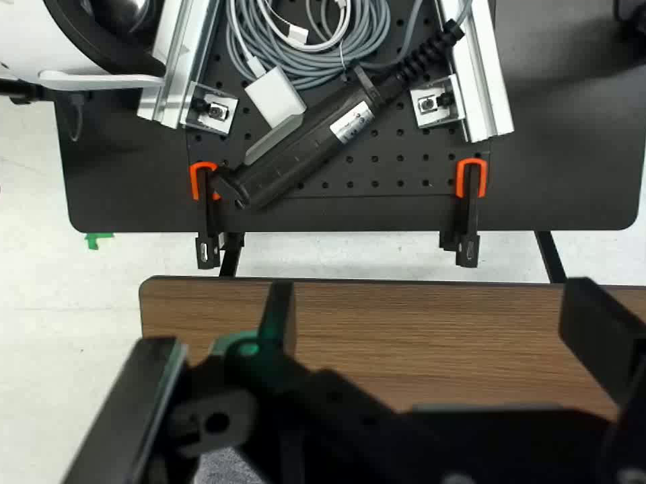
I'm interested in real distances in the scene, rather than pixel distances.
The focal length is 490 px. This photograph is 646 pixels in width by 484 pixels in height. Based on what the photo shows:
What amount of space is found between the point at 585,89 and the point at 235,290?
0.41 meters

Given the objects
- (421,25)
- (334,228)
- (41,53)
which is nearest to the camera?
(41,53)

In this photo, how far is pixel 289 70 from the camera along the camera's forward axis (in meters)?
0.47

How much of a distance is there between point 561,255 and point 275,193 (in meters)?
0.90

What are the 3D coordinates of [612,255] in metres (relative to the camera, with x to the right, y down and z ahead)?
(0.679, 0.032, 1.124)

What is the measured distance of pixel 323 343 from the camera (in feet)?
1.81

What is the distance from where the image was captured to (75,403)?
1369mm

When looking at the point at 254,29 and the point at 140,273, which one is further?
the point at 140,273

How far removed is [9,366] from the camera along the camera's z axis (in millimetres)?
1366

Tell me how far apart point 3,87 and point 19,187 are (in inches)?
36.18

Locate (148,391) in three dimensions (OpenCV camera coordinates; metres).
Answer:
(-0.034, 0.030, 0.099)

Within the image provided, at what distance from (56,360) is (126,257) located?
0.35 m

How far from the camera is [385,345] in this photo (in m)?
0.54

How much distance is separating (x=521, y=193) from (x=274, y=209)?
0.25 metres

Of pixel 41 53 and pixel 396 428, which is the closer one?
pixel 396 428

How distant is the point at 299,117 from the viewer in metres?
0.48

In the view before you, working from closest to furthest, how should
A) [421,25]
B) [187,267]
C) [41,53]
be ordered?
[41,53], [421,25], [187,267]

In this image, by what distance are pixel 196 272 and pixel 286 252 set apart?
234 mm

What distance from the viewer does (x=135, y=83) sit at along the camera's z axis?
423mm

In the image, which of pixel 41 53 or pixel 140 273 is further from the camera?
pixel 140 273

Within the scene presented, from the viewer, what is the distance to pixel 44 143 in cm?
124.4

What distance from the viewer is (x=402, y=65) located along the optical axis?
448mm

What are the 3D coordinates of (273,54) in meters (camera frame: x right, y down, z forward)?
(-0.046, -0.178, 0.471)
